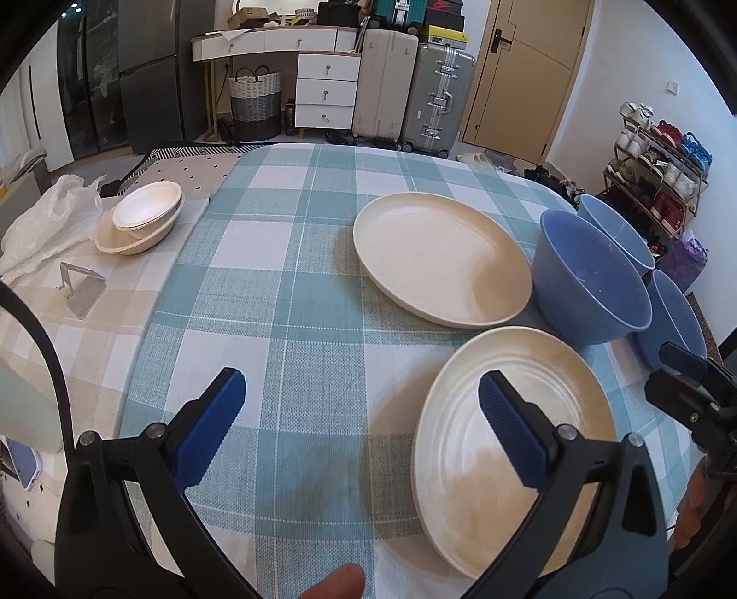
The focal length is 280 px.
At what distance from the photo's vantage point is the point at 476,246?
387mm

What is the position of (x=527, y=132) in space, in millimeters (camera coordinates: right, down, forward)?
(1785, -1687, 2335)

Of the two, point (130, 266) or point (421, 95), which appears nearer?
point (130, 266)

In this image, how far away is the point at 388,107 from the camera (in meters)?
1.754

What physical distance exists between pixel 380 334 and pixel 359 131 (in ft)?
6.717

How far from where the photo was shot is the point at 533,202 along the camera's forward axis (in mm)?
561

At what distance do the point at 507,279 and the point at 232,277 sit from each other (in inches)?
13.47

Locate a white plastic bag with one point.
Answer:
(50,230)

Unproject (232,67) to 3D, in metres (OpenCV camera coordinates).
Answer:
(-1.050, -1.806, 1.603)

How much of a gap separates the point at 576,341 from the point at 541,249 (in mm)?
122

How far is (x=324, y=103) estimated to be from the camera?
1.729 meters

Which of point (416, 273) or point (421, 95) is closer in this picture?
point (416, 273)

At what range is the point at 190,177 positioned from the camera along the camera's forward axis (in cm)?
146.1

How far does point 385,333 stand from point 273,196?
0.287 metres

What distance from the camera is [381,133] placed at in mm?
1922

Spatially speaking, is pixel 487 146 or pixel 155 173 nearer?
pixel 155 173

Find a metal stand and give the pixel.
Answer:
[82, 288]

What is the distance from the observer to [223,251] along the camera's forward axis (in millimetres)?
326

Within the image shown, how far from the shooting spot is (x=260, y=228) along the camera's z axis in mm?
363
